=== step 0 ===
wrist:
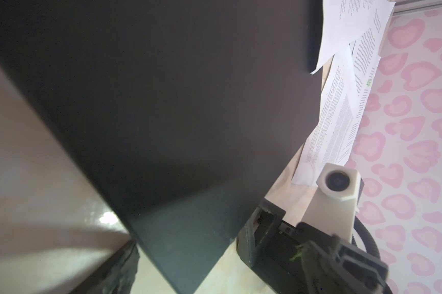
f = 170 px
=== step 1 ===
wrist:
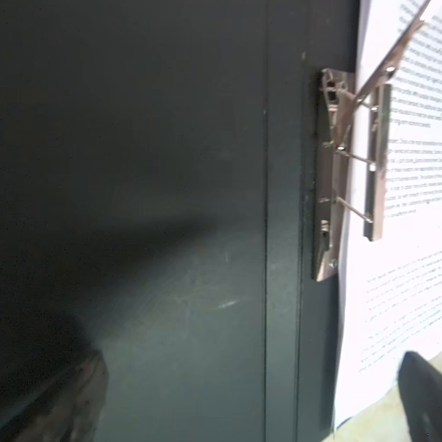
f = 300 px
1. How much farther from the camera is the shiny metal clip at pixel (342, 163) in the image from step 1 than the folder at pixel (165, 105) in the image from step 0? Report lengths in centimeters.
6.9 cm
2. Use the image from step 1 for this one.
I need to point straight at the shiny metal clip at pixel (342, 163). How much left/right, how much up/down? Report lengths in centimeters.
Right by 4.7 cm and up by 3.6 cm
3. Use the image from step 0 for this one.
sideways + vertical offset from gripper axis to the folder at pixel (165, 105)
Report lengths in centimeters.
Left by 2.3 cm and up by 7.1 cm
